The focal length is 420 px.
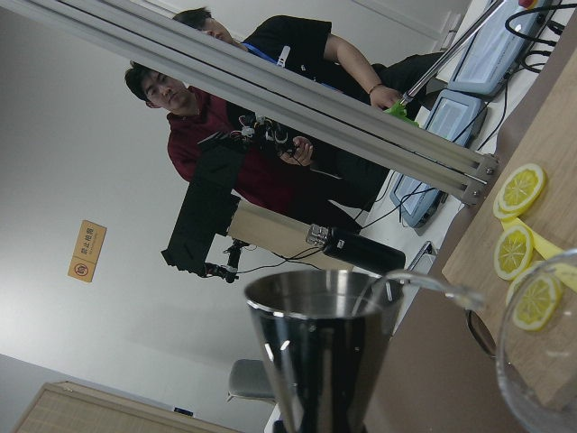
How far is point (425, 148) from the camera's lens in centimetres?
53.6

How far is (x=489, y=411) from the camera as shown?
1.349 ft

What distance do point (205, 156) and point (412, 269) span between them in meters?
0.634

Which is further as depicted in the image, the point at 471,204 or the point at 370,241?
the point at 370,241

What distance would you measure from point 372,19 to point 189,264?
174.0 cm

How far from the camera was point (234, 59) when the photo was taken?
50.1 centimetres

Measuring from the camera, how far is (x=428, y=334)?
563 millimetres

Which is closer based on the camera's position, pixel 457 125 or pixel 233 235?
pixel 457 125

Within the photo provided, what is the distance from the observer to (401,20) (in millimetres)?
2260

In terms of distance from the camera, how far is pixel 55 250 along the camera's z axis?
8.507 ft

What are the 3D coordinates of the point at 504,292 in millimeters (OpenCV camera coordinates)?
(220, 75, 427)

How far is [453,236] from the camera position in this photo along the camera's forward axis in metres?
0.578

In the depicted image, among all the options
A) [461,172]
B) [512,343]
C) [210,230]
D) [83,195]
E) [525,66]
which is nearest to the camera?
[512,343]

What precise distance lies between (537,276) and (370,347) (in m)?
0.070

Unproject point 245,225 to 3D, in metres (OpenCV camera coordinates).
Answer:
(-0.127, 0.021, 1.233)

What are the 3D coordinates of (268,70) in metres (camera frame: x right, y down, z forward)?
(-0.025, -0.177, 0.502)

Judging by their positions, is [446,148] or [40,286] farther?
[40,286]

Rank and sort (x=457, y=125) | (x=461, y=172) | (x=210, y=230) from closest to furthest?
(x=461, y=172)
(x=457, y=125)
(x=210, y=230)

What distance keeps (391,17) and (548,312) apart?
242.5cm

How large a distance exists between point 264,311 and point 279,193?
5.433 ft

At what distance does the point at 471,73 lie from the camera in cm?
90.3

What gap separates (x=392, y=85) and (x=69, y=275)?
226.8cm

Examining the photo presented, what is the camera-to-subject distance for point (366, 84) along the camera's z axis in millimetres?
1421
